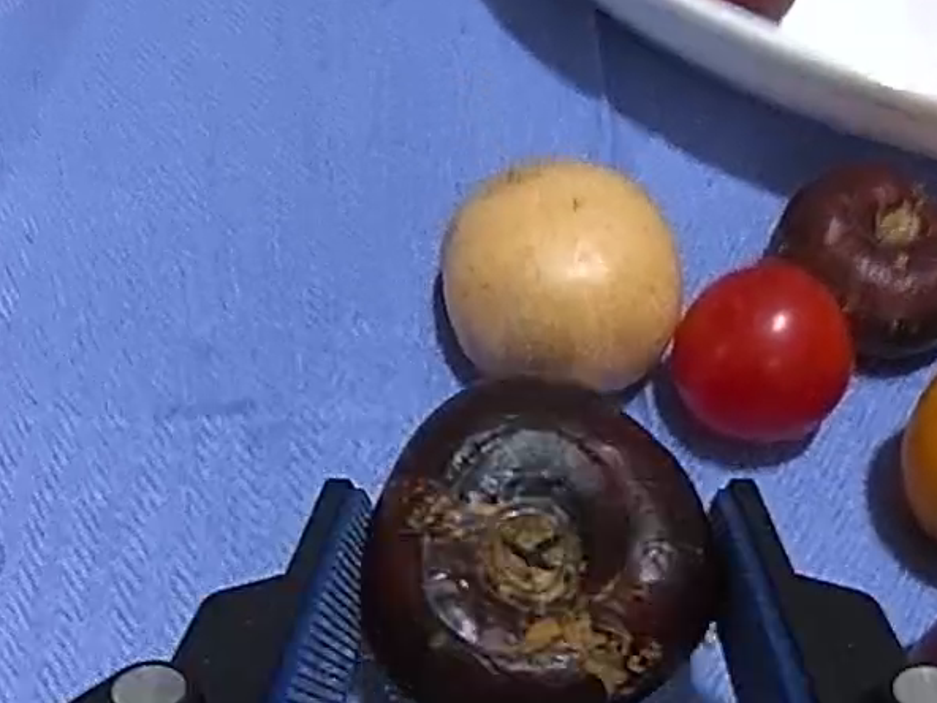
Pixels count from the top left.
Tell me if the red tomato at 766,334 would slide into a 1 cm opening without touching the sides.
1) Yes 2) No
2)

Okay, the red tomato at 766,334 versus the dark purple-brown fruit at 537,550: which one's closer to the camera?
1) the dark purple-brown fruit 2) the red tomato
1)

